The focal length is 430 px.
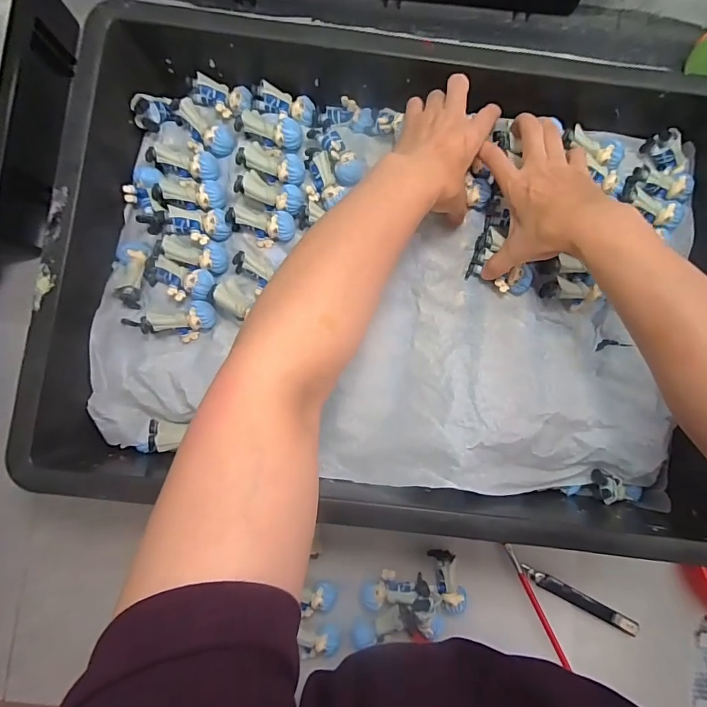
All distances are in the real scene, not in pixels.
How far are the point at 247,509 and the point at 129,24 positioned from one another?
437 millimetres

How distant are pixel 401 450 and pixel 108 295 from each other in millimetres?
313

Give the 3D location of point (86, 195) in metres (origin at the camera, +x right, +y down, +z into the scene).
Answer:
(-0.227, -0.136, 0.395)

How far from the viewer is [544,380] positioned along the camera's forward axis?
40.1 cm

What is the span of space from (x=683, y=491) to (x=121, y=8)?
0.667 m

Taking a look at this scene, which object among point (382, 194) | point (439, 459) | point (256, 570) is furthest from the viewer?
point (439, 459)

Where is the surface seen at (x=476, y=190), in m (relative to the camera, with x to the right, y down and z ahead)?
(0.122, -0.157, 0.407)

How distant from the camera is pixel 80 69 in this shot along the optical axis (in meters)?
0.399

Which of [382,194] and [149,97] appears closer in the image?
[382,194]

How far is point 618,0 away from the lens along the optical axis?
48.6 cm

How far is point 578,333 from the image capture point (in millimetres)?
414

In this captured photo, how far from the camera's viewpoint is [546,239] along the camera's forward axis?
1.073 feet

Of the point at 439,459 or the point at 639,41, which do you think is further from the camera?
the point at 639,41

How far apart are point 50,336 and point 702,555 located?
1.782ft

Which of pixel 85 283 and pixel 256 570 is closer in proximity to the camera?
pixel 256 570

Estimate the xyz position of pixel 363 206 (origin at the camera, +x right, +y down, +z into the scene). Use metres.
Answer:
(0.008, -0.097, 0.286)

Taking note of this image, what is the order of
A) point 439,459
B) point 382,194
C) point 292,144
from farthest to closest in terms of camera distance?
point 292,144 → point 439,459 → point 382,194

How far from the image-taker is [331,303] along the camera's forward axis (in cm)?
24.2

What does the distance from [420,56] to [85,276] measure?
0.352 meters

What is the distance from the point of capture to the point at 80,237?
1.287ft

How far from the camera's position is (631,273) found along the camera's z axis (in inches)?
10.95

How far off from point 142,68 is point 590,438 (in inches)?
21.63

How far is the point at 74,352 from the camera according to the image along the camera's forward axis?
1.290ft
